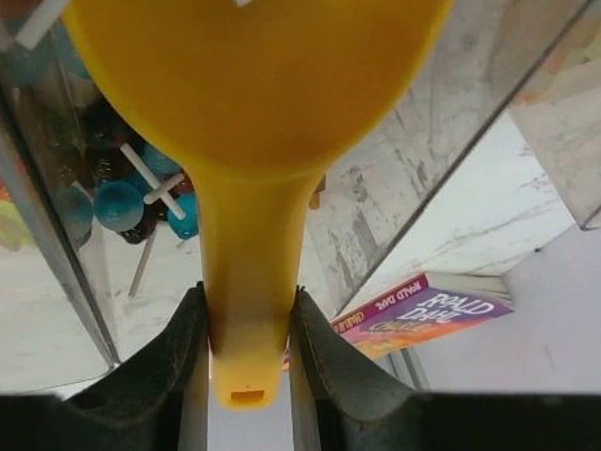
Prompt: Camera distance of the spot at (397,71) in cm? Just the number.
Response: 8.2

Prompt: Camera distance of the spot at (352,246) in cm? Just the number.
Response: 15.9

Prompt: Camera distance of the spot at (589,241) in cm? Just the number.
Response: 39.4

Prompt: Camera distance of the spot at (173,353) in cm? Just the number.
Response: 9.3

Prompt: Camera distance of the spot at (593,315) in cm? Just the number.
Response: 40.2

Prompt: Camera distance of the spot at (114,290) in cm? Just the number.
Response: 25.7

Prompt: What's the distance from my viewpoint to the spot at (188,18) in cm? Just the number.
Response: 7.3

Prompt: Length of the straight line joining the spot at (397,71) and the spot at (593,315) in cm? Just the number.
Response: 39.1

